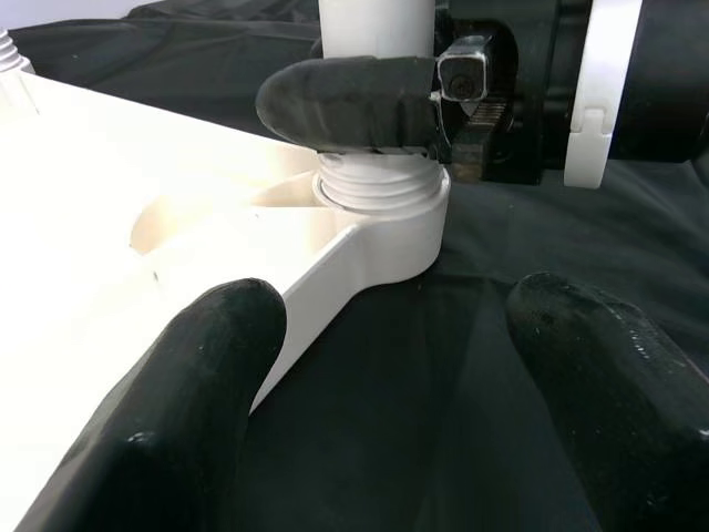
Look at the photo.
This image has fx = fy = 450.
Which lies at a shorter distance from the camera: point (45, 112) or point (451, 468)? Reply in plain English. Closer: point (451, 468)
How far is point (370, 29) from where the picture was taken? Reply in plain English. Close to 137 mm.
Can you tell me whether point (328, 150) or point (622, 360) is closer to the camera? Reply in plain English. point (622, 360)
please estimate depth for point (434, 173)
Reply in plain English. It's about 168 mm away.
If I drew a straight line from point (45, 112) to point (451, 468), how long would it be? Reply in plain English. Just about 304 mm.
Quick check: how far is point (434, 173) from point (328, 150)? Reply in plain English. Somewhere around 41 mm.
